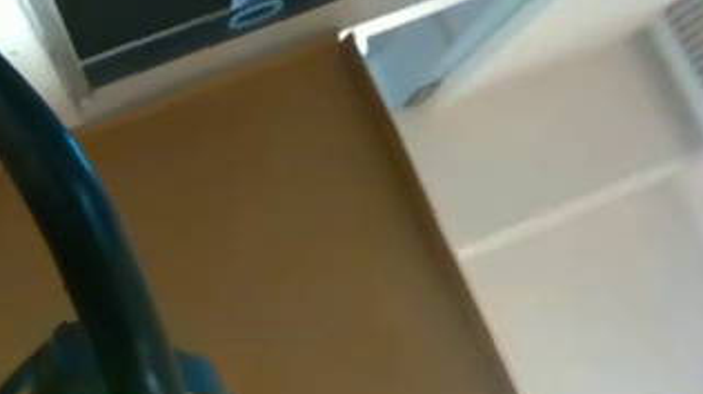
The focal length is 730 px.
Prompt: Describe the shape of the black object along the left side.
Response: A thick, curved tube

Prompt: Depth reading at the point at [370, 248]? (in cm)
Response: 107 cm

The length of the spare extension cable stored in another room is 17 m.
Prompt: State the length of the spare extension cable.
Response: The spare extension cable is 17 m long.

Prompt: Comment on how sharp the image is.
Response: Blurry and soft overall

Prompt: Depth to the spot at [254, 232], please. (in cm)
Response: 103 cm

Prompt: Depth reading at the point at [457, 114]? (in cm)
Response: 212 cm

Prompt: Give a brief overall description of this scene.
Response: The view is tilted, with a broad plain brown surface filling the middle and pale off-white surfaces to the right. A glossy black curved object crosses the left side, and a dark panel with a light frame is at the top left.

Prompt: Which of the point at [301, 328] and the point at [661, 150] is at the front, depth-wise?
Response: The point at [301, 328]

